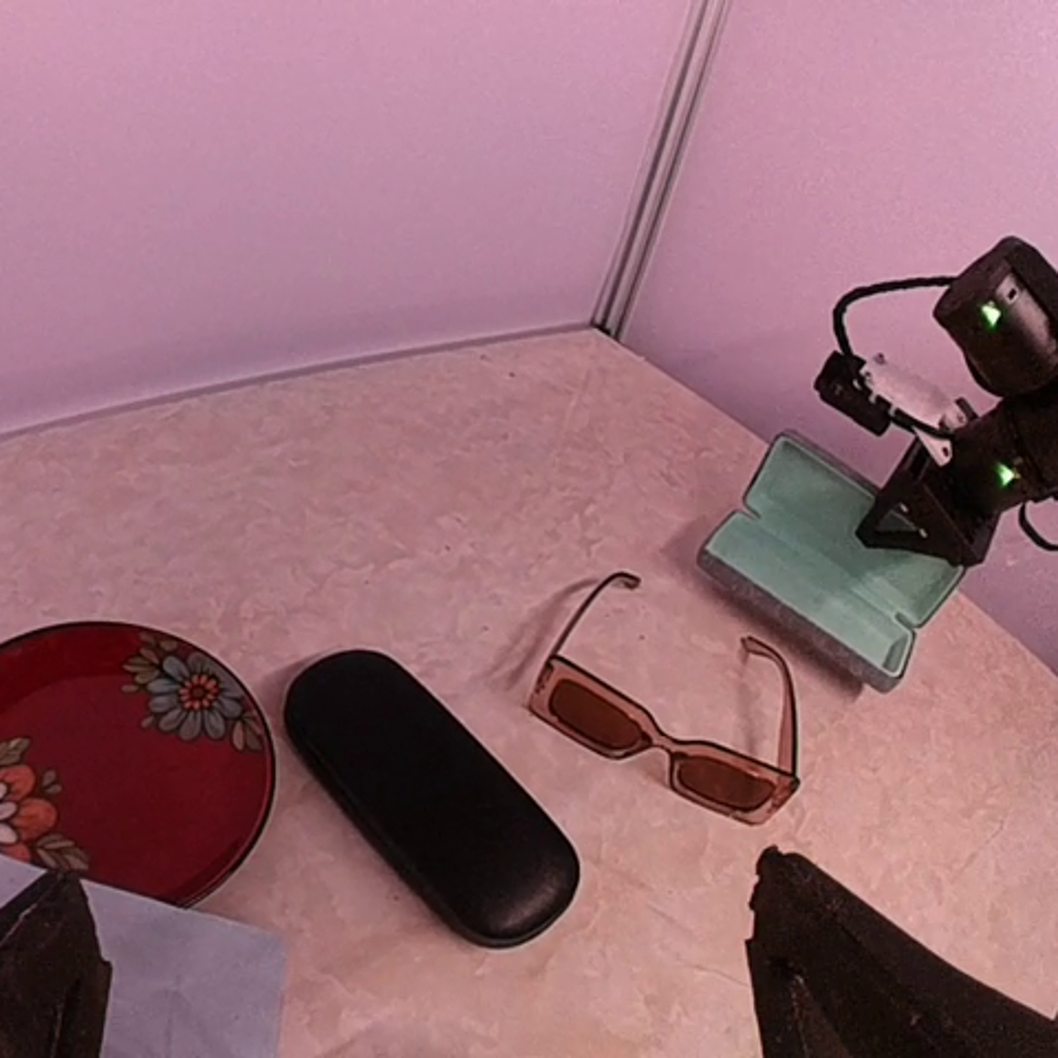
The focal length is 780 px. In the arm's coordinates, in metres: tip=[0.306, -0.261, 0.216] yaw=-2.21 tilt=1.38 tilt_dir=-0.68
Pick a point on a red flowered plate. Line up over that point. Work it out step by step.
Red flowered plate: at (93, 754)
Spot straight below the gripper: below the image
Gap right in the image ≈ -0.107 m
Gap up in the image ≈ 0.150 m
Image right, in the arm's axes = (cos(yaw), sin(yaw)) = (cos(-2.21), sin(-2.21)) = (-0.597, -0.803)
Image up, in the arm's axes = (-sin(yaw), cos(yaw)) = (0.803, -0.597)
Move = gap right * image right + gap up * image up = -0.107 * (-0.597, -0.803) + 0.150 * (0.803, -0.597) = (0.184, -0.004) m
Goal = tip + move = (0.306, -0.261) + (0.184, -0.004) = (0.490, -0.265) m
Distance to move = sqrt(0.184^2 + (-0.004)^2) = 0.184 m
Lined up before the move (within 0.02 m)? 0.184 >= 0.02, so no
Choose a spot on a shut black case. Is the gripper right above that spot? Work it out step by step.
Shut black case: at (428, 794)
Spot straight below the gripper: below the image
Gap right in the image ≈ 0.040 m
Gap up in the image ≈ 0.138 m
Image right, in the arm's axes = (cos(yaw), sin(yaw)) = (cos(-2.21), sin(-2.21)) = (-0.597, -0.803)
Image up, in the arm's axes = (-sin(yaw), cos(yaw)) = (0.803, -0.597)
Move = gap right * image right + gap up * image up = 0.040 * (-0.597, -0.803) + 0.138 * (0.803, -0.597) = (0.087, -0.115) m
Goal = tip + move = (0.306, -0.261) + (0.087, -0.115) = (0.393, -0.376) m
Distance to move = sqrt(0.087^2 + (-0.115)^2) = 0.144 m
Lined up (within 0.02 m)? 0.144 >= 0.02, so no
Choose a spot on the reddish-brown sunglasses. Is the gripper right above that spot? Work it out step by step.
Reddish-brown sunglasses: at (724, 779)
Spot straight below the gripper: below the image
Gap right in the image ≈ 0.196 m
Gap up in the image ≈ 0.163 m
Image right, in the arm's axes = (cos(yaw), sin(yaw)) = (cos(-2.21), sin(-2.21)) = (-0.597, -0.803)
Image up, in the arm's axes = (-sin(yaw), cos(yaw)) = (0.803, -0.597)
Move = gap right * image right + gap up * image up = 0.196 * (-0.597, -0.803) + 0.163 * (0.803, -0.597) = (0.014, -0.255) m
Goal = tip + move = (0.306, -0.261) + (0.014, -0.255) = (0.320, -0.516) m
Distance to move = sqrt(0.014^2 + (-0.255)^2) = 0.255 m
Lined up (within 0.02 m)? 0.255 >= 0.02, so no
